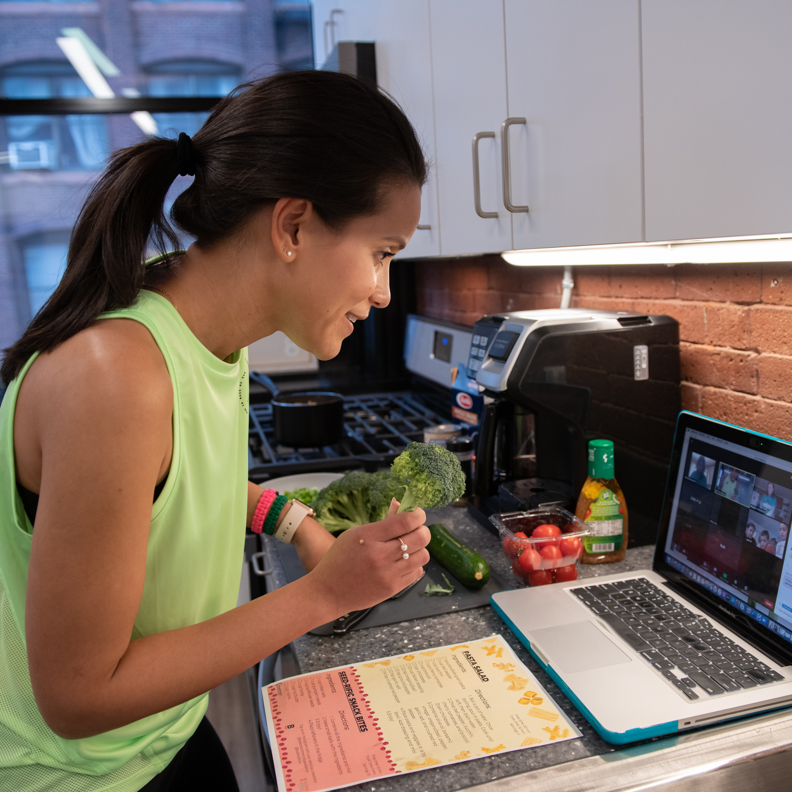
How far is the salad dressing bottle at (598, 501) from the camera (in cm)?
137.1
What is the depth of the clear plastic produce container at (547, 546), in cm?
129.3
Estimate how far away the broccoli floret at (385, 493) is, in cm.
149.6
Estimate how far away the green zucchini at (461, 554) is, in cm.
133.4
